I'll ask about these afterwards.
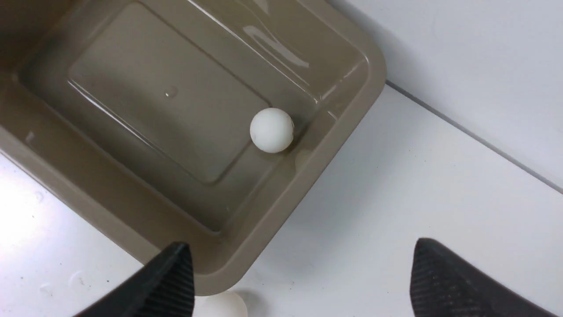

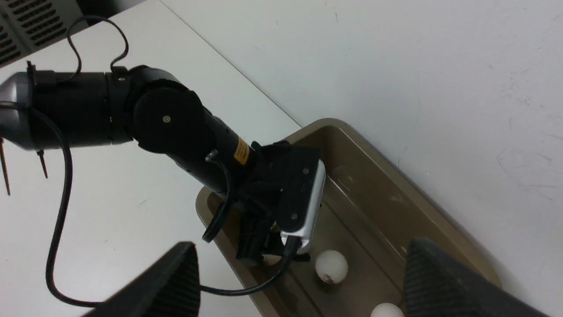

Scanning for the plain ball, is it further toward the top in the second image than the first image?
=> no
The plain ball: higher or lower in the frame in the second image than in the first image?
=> lower
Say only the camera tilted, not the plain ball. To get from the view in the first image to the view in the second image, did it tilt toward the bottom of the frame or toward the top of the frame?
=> toward the top of the frame
